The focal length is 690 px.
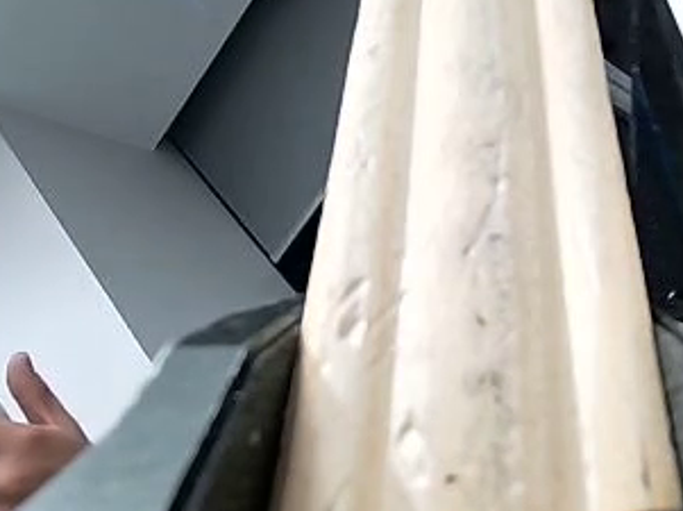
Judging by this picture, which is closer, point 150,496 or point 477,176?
point 150,496

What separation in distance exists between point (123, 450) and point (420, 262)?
38 mm

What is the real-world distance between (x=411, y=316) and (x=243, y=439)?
0.023m

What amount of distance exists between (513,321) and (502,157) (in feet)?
0.082

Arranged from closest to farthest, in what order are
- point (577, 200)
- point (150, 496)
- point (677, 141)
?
point (150, 496) → point (577, 200) → point (677, 141)

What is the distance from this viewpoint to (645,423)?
0.228 ft

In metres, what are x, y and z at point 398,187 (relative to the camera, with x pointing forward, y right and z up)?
(0.093, 0.008, 0.009)

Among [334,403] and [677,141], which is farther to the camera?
[677,141]

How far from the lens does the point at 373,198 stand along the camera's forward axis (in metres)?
0.093

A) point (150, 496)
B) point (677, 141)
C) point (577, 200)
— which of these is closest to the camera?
point (150, 496)

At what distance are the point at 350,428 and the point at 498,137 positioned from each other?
1.74 inches

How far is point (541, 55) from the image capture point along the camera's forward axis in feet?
0.335

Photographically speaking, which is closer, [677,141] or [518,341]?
[518,341]

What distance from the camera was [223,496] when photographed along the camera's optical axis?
0.067 m

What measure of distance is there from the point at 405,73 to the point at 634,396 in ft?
0.196

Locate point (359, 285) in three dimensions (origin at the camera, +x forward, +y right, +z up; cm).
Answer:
(8.6, 0.2, -0.4)

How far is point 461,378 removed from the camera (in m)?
0.075

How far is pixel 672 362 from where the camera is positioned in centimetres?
7.1

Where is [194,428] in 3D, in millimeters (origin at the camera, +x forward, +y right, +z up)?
(67, -13, -16)

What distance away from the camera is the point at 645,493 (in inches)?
2.59

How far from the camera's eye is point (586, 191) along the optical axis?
8.7 centimetres

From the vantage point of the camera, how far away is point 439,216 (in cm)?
8.8
